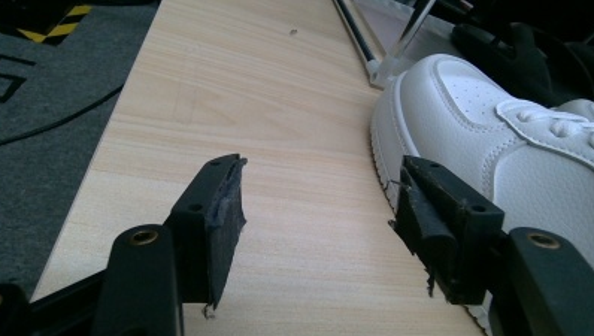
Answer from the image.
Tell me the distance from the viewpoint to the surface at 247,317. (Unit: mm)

116

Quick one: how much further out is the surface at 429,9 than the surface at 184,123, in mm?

61

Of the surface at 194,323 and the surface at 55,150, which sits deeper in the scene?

surface at 55,150

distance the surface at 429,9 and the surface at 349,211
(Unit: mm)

164

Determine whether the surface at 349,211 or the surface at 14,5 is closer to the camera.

surface at 349,211

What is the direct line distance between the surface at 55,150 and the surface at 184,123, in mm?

834

